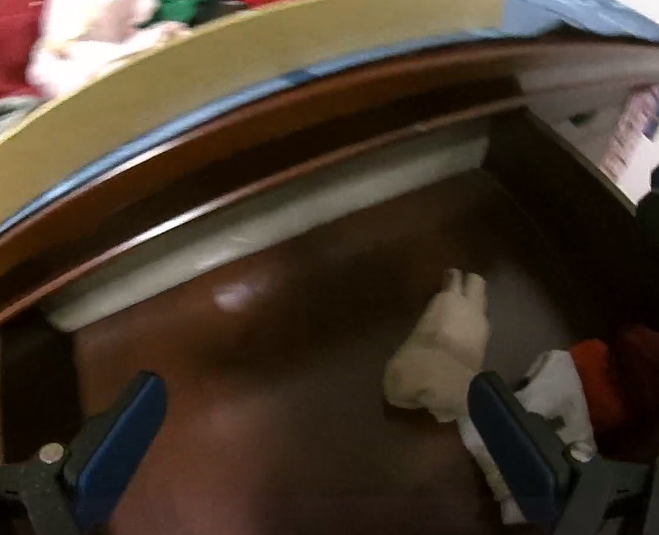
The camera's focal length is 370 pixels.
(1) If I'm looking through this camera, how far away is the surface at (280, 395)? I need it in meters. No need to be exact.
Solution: 0.21 m.
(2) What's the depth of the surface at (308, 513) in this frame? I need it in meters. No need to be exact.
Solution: 0.17 m.
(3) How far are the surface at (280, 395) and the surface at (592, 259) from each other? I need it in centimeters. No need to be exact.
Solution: 24 cm.
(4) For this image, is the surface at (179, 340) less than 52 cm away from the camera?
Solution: Yes.
